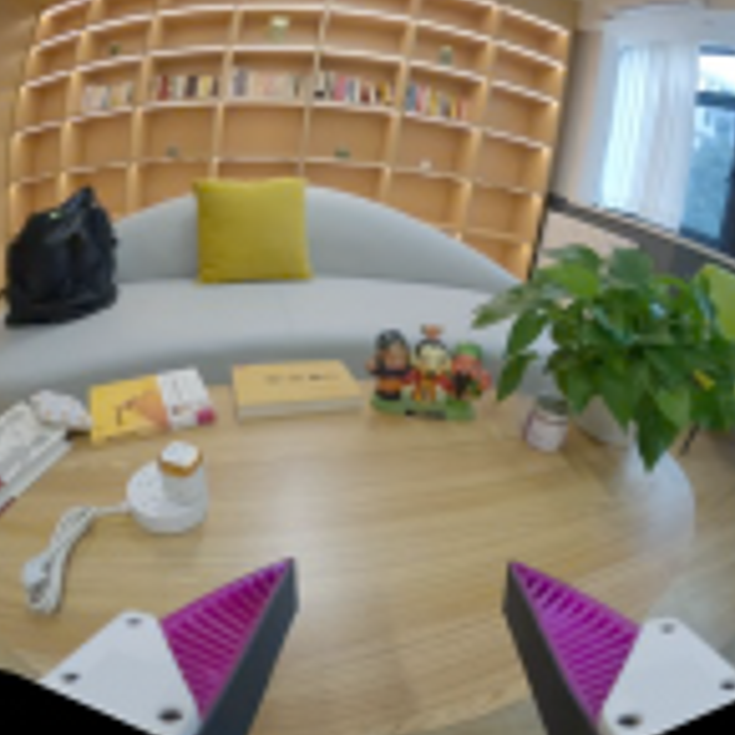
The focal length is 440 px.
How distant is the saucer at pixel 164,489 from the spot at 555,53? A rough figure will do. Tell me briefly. The distance is about 3506 millimetres.
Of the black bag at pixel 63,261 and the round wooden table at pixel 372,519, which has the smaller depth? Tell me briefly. The round wooden table is closest.
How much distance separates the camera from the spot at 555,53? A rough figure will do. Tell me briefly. Close to 2400 millimetres.
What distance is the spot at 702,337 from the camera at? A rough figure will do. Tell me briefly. The depth is 508 millimetres.
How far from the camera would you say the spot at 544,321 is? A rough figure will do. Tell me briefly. The depth is 606 millimetres.
